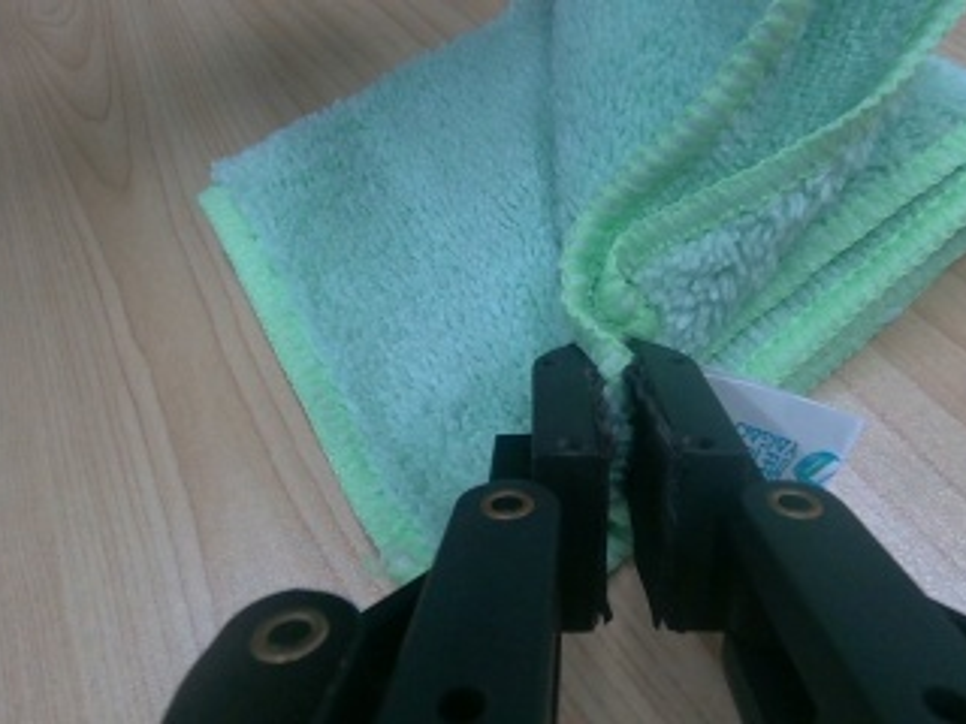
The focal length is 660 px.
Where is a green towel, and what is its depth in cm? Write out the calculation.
Position in the image: (695, 173)
Edges: (290, 379), (935, 57)
Size in pixels = √((935 − 290)² + (379 − 57)²) = 721 px
True size ≈ 12.3 cm
Distance = focal length × true size / size in pixels = 660 × 12.3 / 721 = 11.3 cm
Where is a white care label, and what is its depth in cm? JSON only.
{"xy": [798, 432], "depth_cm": 9.2}
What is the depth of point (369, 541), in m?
0.102
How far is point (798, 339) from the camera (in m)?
0.094
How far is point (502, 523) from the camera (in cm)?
6.6
